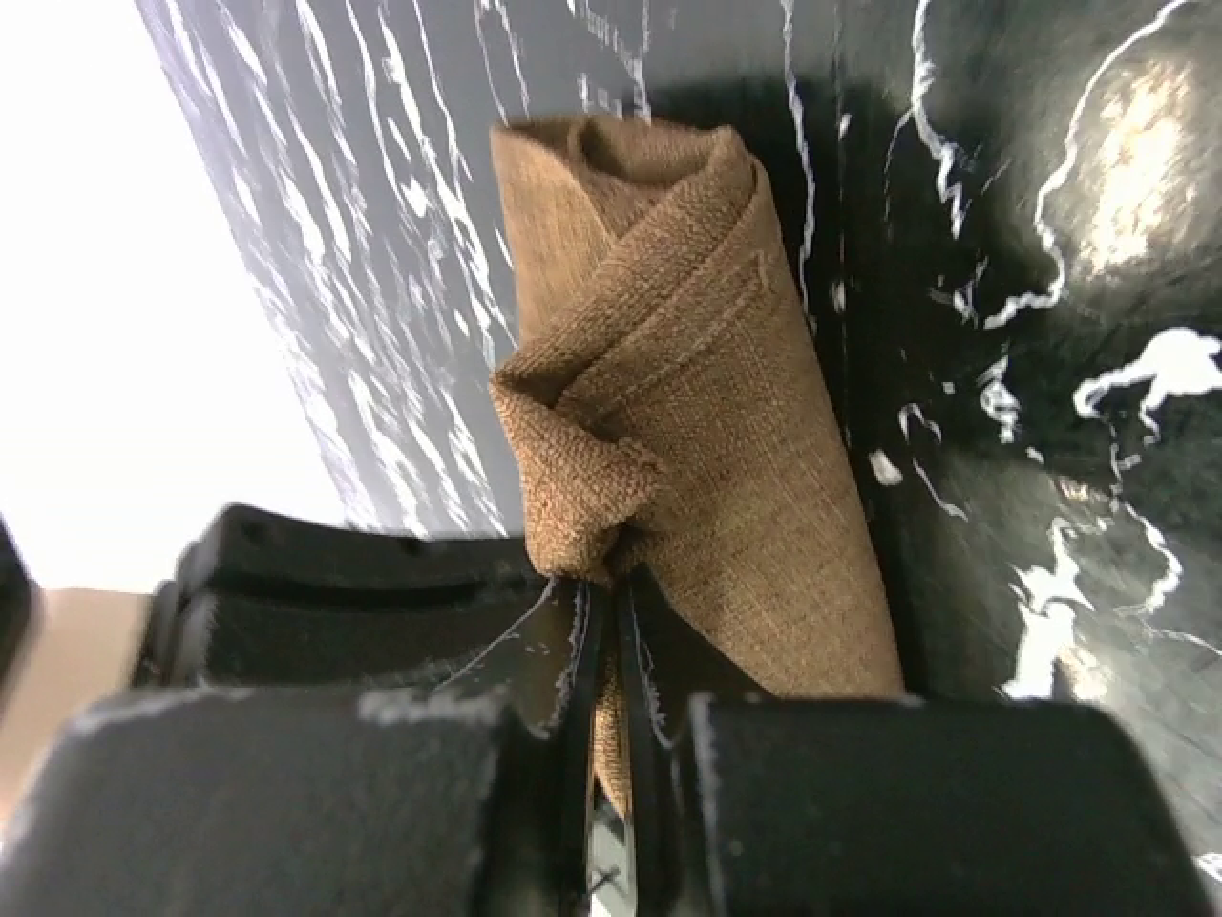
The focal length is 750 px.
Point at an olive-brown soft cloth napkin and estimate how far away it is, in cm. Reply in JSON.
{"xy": [659, 396], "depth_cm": 13.1}
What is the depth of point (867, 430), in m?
0.148
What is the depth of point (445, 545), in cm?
16.4
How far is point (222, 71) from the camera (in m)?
0.414
